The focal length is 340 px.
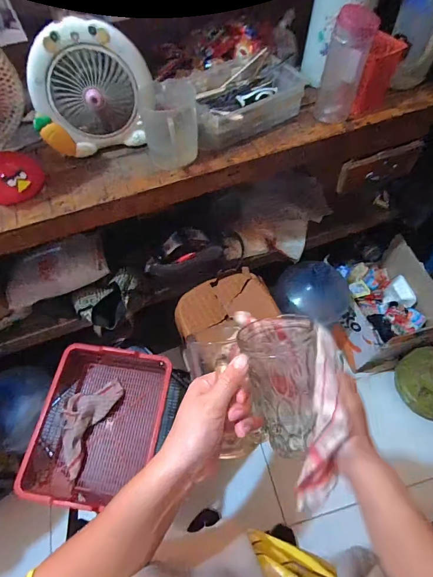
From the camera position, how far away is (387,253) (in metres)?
1.510

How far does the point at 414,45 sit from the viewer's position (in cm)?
80.7

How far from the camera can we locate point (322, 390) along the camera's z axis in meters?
0.295

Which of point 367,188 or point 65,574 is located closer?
point 65,574

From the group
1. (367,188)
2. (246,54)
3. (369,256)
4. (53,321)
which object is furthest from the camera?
(369,256)

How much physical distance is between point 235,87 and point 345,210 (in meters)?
0.629

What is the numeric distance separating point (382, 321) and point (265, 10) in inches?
42.56

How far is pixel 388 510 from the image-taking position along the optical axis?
0.280m

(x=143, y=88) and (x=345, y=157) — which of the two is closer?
(x=143, y=88)

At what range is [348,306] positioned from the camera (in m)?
1.317

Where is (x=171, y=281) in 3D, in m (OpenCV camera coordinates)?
(-0.138, -0.021, 1.030)

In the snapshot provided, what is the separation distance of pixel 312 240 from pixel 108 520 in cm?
119.5

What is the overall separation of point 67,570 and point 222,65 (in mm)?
1030

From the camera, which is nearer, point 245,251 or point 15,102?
point 15,102

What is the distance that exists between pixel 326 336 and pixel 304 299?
0.926 m

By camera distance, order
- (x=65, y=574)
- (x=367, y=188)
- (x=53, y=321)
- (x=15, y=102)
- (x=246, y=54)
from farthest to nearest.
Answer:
1. (x=367, y=188)
2. (x=53, y=321)
3. (x=246, y=54)
4. (x=15, y=102)
5. (x=65, y=574)

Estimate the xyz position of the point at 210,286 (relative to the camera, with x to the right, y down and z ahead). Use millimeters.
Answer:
(-18, -6, 1059)

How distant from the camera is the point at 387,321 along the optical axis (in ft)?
4.321

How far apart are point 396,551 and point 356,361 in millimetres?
1168

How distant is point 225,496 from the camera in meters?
1.198

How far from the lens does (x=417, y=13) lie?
0.771m

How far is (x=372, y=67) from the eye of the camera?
0.782 metres

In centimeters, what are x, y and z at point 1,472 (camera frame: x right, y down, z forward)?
(-80.2, 68.5, 125.3)
